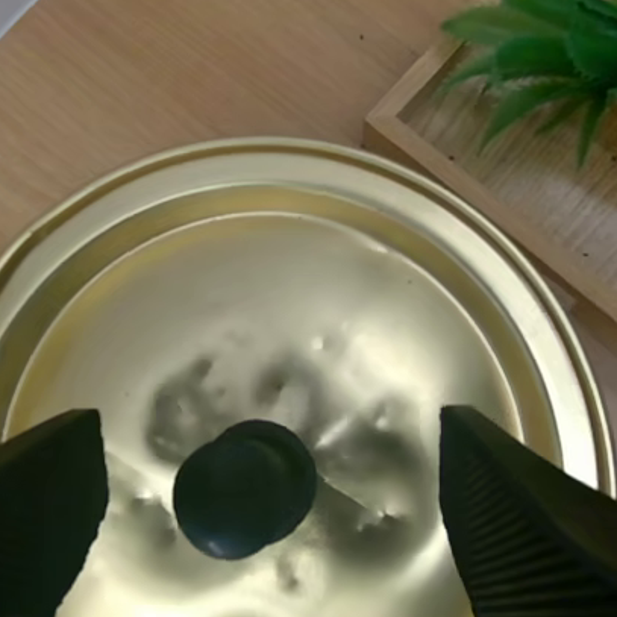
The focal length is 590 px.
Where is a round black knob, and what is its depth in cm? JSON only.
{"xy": [244, 488], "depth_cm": 11.5}
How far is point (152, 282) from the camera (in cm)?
15.4
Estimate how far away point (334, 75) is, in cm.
23.6
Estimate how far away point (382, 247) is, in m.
0.153
